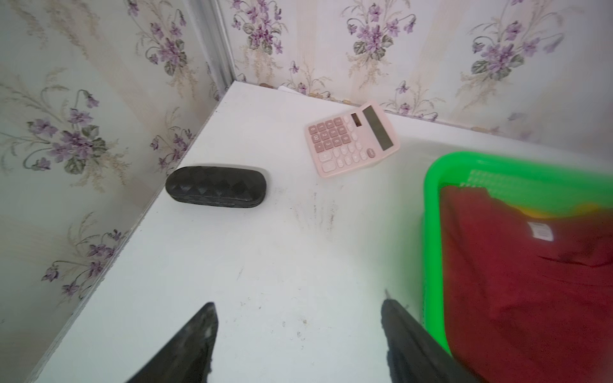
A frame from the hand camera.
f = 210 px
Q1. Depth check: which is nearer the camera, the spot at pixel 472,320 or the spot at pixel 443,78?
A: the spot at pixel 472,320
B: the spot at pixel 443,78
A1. A

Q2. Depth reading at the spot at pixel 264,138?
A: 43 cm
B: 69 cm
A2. A

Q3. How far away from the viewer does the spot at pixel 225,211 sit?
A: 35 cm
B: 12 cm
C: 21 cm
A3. A

